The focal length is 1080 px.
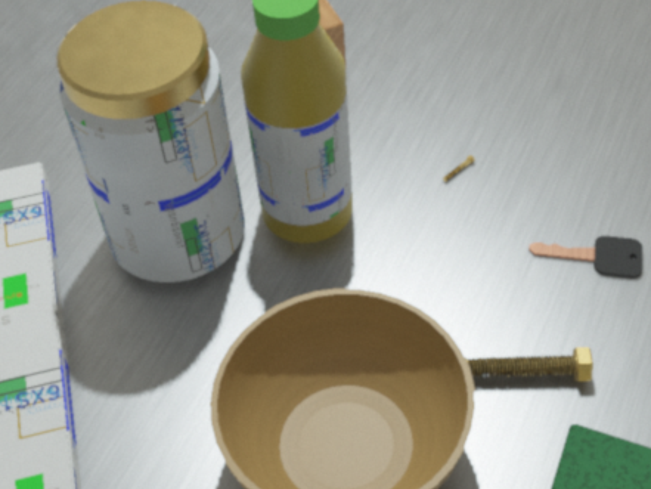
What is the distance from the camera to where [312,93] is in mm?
499

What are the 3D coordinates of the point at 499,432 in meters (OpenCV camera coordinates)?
(0.080, 0.086, 0.502)

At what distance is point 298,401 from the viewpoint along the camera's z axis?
1.679ft

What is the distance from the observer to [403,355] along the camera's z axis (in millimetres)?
506

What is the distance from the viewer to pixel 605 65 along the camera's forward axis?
2.141 feet

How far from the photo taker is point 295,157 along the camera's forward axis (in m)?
0.527

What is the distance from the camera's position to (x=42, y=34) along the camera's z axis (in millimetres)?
700

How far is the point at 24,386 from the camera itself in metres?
0.513

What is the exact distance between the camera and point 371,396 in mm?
512

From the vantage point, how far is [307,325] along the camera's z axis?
50.7 cm
